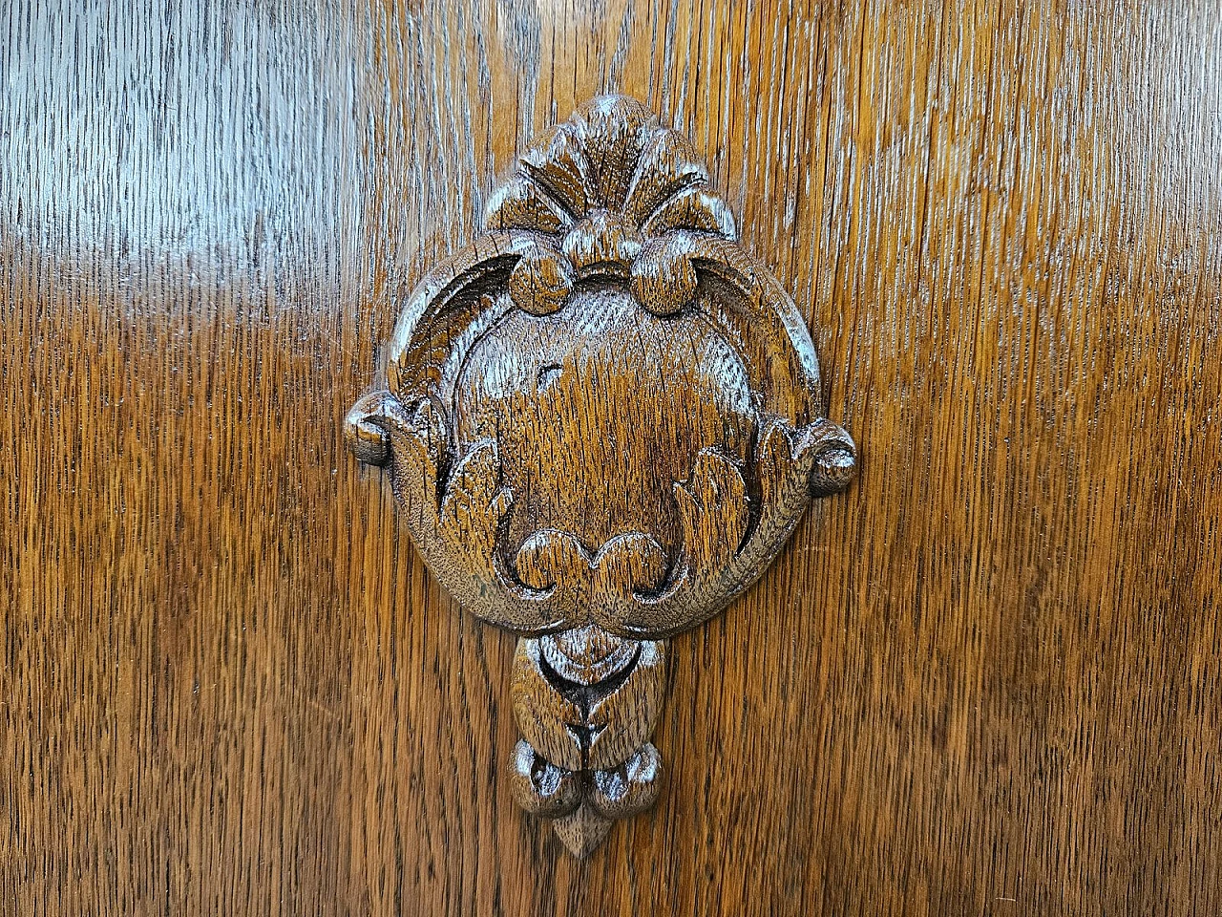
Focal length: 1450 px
<question>How about the carved oval medallion at pixel column 598, row 439, does it exceed 10 centimeters across?</question>
<answer>Yep</answer>
<question>Longest visible extent of the carved oval medallion at pixel column 598, row 439?</question>
<answer>23.0 centimeters end to end.</answer>
